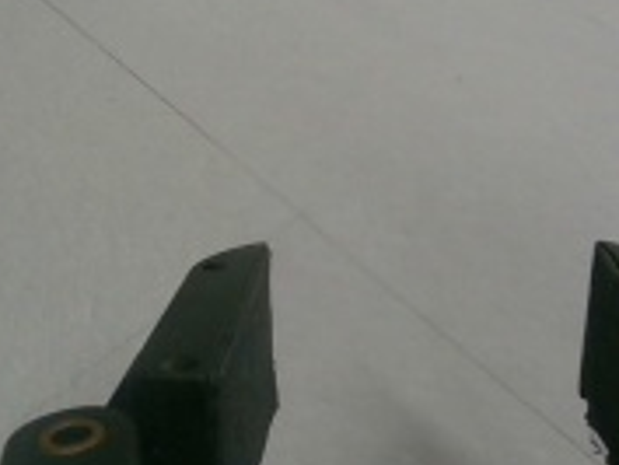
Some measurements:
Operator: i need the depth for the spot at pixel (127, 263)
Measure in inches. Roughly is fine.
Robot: The depth is 6 inches.
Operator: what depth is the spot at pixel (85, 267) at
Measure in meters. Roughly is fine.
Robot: 0.16 meters.
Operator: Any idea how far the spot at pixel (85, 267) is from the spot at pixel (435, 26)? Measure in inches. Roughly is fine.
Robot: Around 4 inches, point to point.
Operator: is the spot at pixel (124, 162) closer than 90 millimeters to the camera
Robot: no
